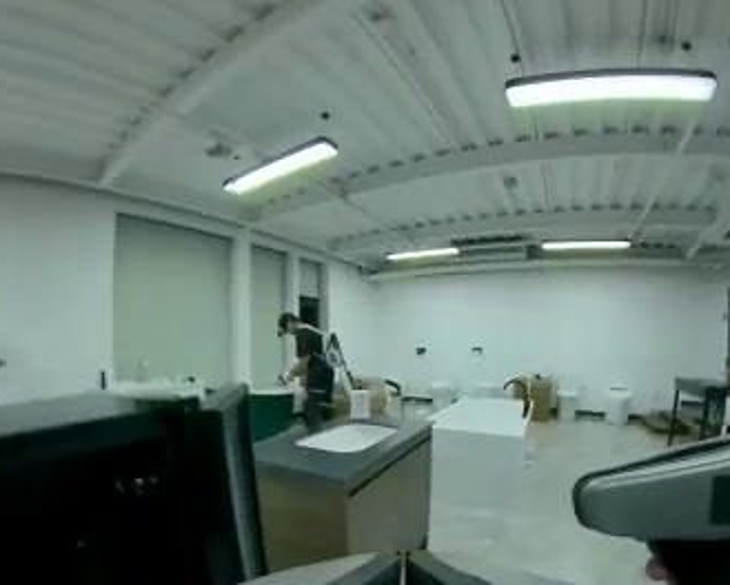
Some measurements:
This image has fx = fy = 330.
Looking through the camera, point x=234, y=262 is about 4.641 m away.
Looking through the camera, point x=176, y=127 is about 2.639 m away.
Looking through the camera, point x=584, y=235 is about 4.402 m away.
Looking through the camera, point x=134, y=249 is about 3.452 m away.
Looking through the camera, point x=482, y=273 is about 5.599 m away.
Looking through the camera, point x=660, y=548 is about 0.094 m away.
